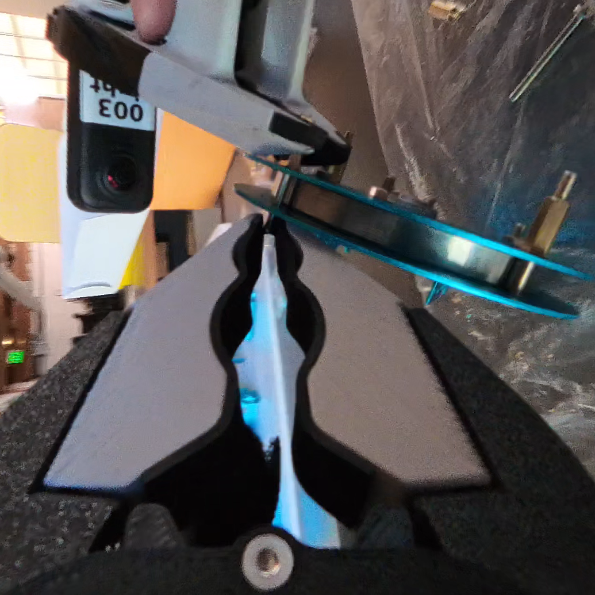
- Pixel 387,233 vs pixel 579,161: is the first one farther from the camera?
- no
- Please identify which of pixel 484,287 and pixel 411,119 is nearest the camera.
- pixel 484,287
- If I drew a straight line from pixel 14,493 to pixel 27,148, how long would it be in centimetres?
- 144.4 centimeters
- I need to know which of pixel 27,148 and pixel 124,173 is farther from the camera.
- pixel 27,148
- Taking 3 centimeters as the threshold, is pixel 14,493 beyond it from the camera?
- yes
